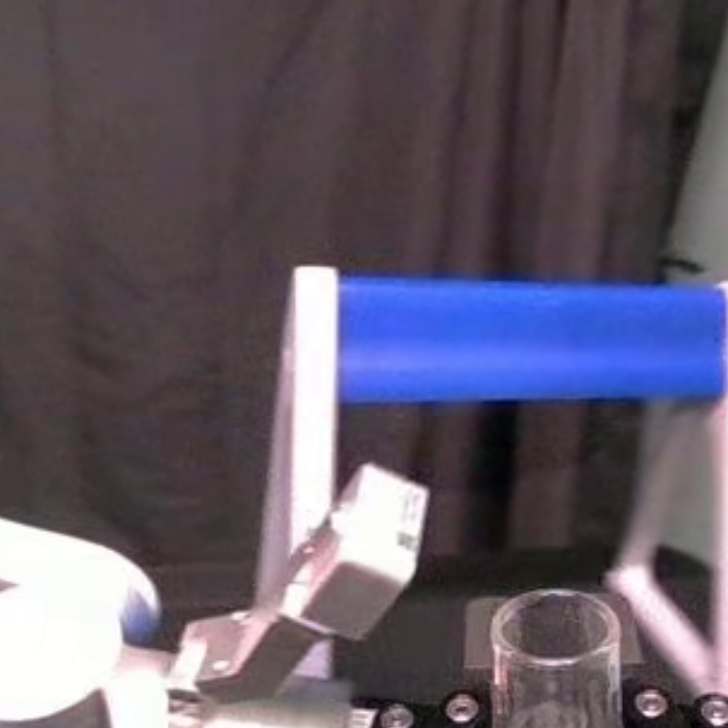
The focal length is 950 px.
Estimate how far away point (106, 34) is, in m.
1.104
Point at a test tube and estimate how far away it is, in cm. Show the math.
Position in the image: (534, 709)
Endpoints: (492, 704), (617, 701)
Size in pixels = √((617 - 492)² + (704 - 701)²) = 125 px
True size ≈ 1.9 cm
Distance from the camera = focal length · true size / size in pixels = 950 · 1.9 / 125 = 14.4 cm
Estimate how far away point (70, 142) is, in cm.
112.5
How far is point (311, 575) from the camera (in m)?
0.301
